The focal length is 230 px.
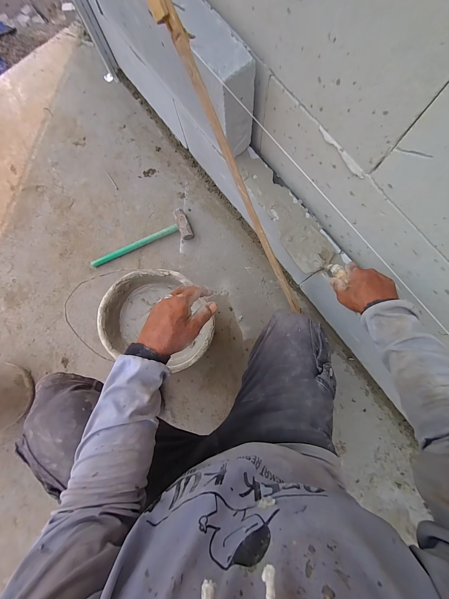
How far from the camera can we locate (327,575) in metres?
0.161

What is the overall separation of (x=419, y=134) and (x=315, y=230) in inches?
10.42

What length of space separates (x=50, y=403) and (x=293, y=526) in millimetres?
330

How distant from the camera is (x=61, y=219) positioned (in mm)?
866

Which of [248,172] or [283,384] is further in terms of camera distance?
[248,172]

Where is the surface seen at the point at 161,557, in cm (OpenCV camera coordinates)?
(-5.0, 20.8, 18.9)

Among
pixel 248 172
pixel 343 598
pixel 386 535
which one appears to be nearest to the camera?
pixel 343 598

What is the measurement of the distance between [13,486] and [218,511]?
92.2 cm

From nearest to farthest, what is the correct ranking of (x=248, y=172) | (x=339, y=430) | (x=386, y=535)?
(x=386, y=535) → (x=248, y=172) → (x=339, y=430)

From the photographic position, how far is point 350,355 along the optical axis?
720 mm

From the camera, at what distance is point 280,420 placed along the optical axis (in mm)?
440

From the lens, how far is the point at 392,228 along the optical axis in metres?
0.421

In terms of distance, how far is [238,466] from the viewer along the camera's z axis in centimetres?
30.0

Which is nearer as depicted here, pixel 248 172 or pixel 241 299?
pixel 248 172

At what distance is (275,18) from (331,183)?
27.2cm

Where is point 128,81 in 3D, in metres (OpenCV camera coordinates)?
(-0.376, -0.854, 0.918)

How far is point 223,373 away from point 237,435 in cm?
32.3

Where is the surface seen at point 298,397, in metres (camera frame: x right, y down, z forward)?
(0.146, 0.193, 0.460)

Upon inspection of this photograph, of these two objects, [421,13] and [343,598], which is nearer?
[343,598]

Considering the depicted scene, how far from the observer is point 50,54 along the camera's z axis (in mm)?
976

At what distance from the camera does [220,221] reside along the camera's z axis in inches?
32.13

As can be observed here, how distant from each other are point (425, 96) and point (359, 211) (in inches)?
8.03

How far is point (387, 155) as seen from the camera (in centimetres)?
35.1
